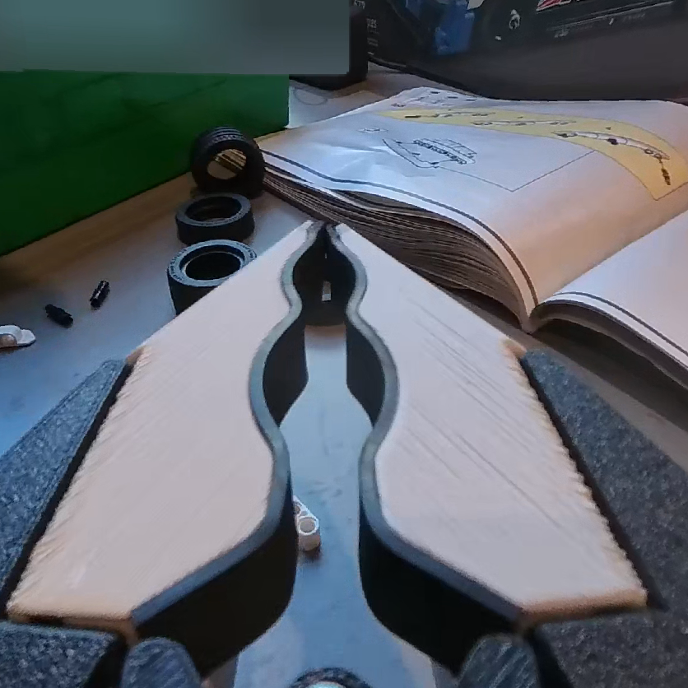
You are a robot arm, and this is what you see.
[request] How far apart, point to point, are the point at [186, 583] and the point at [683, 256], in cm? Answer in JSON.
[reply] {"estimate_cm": 29.8}
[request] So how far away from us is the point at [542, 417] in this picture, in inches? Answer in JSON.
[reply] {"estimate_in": 3.4}
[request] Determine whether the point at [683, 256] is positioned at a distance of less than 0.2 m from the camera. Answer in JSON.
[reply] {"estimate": false}
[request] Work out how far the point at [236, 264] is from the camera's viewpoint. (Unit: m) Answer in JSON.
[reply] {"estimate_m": 0.323}
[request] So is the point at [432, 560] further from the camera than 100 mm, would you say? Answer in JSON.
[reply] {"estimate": false}
